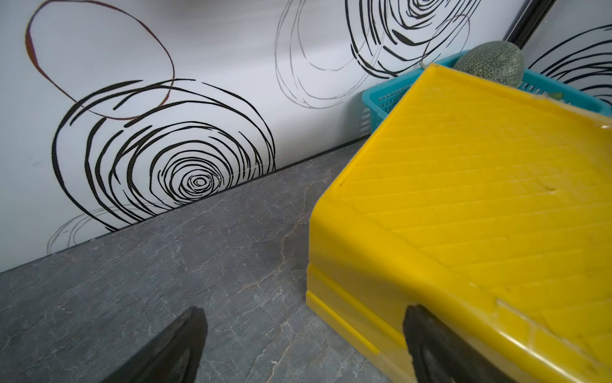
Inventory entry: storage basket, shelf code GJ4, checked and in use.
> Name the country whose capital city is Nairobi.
Kenya
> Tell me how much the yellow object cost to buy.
The photo doesn't show its price, so I can't tell.
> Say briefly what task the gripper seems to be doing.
Approaching or handling a yellow object
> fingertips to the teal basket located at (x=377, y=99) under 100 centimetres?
yes
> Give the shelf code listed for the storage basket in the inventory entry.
The shelf code listed is GJ4.
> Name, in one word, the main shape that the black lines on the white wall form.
Circles
